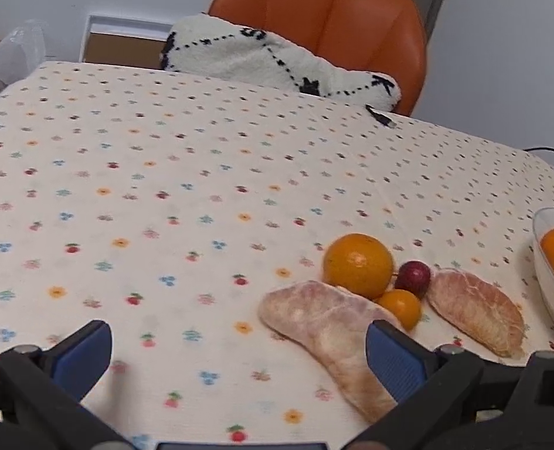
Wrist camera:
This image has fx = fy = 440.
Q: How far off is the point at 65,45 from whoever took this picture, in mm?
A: 1445
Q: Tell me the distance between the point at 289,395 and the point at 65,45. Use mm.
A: 1692
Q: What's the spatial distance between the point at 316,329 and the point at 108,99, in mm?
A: 283
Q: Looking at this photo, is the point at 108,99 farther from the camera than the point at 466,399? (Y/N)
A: Y
